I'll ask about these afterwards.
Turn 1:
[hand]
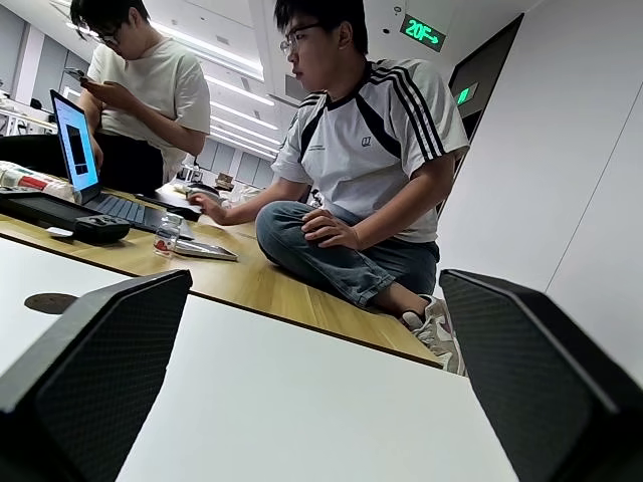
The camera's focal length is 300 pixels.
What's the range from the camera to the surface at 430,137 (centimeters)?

About 76.2 centimetres from the camera.

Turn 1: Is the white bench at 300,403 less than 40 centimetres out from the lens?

yes

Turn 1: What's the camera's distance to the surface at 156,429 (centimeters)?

Roughly 21.3 centimetres from the viewpoint.

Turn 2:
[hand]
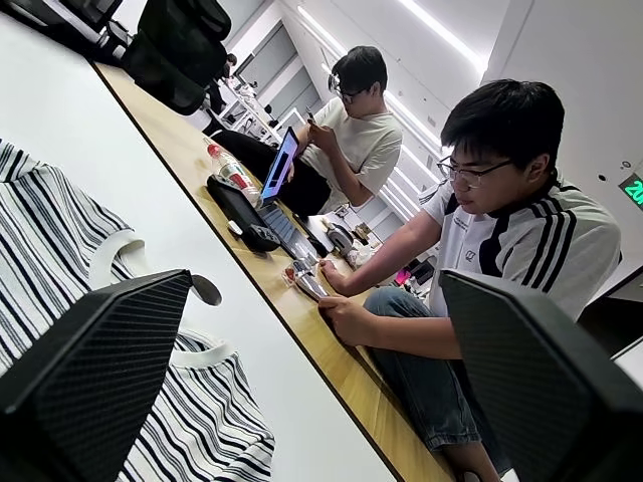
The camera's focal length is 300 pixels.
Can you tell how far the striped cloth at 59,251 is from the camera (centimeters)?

Roughly 25.1 centimetres from the viewpoint.

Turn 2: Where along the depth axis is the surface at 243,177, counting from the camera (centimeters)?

Estimated at 76.3 centimetres.

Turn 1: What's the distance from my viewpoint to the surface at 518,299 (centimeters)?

6.6 centimetres.

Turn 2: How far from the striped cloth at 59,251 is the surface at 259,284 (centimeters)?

They're about 30.7 centimetres apart.

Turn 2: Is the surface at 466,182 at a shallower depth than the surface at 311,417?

no

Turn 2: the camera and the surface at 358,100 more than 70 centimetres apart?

yes

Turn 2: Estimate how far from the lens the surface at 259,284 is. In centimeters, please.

Roughly 53.3 centimetres.

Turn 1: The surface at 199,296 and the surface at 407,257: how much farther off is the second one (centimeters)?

Just about 42.2 centimetres.

